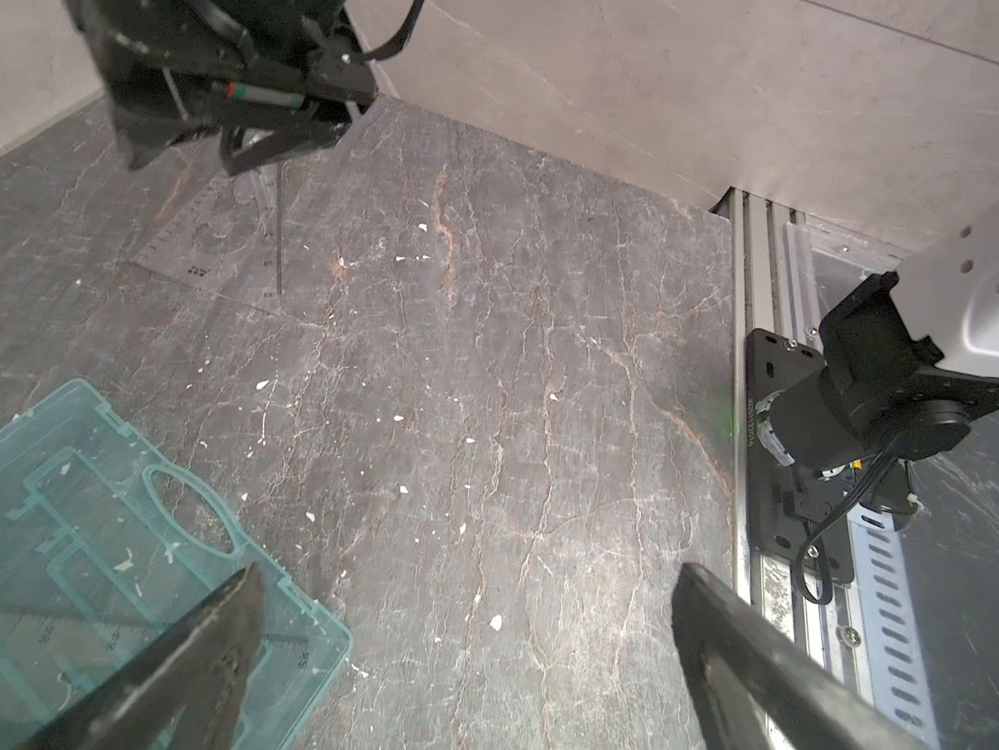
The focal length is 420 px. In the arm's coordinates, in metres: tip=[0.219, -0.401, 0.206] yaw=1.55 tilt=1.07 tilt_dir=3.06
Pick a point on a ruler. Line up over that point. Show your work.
Ruler: at (207, 242)
Going straight down, the gripper lands at: (433, 638)
Error right in the picture ≈ -0.214 m
Error up in the picture ≈ 0.276 m
Picture right, in the arm's axes = (cos(yaw), sin(yaw)) = (cos(1.55), sin(1.55)) = (0.021, 1.000)
Picture up, in the arm's axes = (-sin(yaw), cos(yaw)) = (-1.000, 0.021)
Move = error right × picture right + error up × picture up = -0.214 × (0.021, 1.000) + 0.276 × (-1.000, 0.021) = (-0.280, -0.208) m
Goal = tip + move = (0.219, -0.401) + (-0.280, -0.208) = (-0.061, -0.609) m
Distance to move = √((-0.280)² + (-0.208)²) = 0.349 m
Lined up already (within 0.02 m)? 0.349 ≥ 0.02, so no
